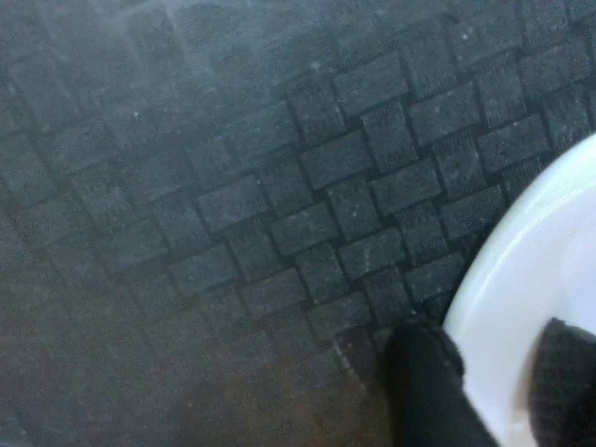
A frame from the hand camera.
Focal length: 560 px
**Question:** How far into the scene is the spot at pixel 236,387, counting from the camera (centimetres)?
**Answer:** 11.9 cm.

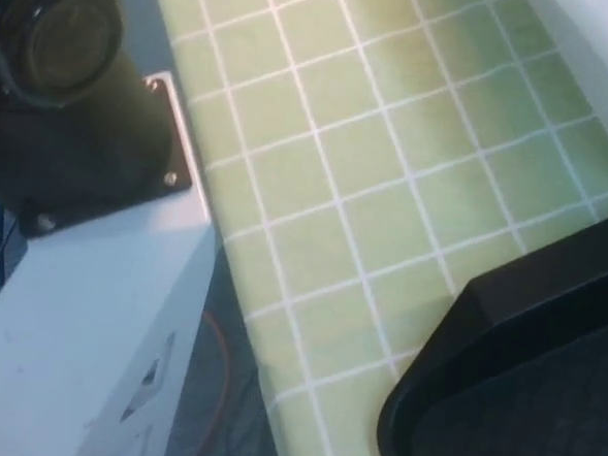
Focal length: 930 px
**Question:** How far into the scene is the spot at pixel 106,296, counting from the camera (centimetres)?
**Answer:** 53.2 cm.

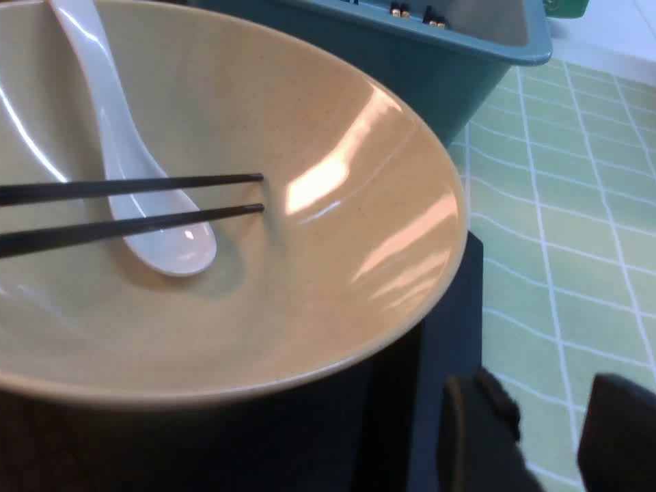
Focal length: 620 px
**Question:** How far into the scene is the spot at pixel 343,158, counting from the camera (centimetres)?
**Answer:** 28.1 cm.

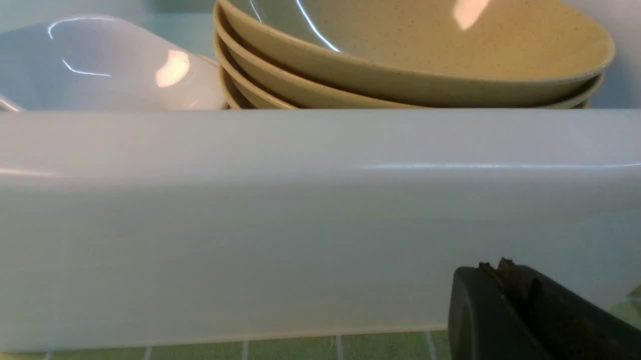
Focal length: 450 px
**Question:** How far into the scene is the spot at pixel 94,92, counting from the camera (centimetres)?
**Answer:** 28.3 cm.

